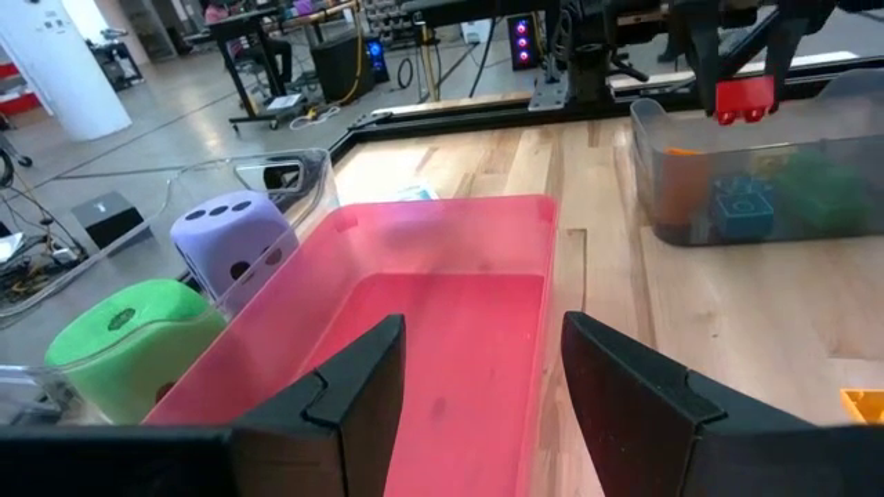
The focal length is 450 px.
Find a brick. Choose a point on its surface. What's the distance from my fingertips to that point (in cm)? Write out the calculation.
Where the fingertips would meet: at (487, 331), depth: about 11.0 cm
Brick: at (746, 97), depth: about 29.4 cm
Ahead = object depth - fingertip depth = 29.4 - 11.0 = 18.4 cm
Right of the fingertips: about 18.9 cm
Down from the fingertips: about -12.2 cm
Total distance = sqrt(ahead^2 + right^2 + down^2) = sqrt(18.4^2 + 18.9^2 + (-12.2)^2) = 29.1 cm
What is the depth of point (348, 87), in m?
4.54
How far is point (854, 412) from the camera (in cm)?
20.0
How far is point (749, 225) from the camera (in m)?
0.33
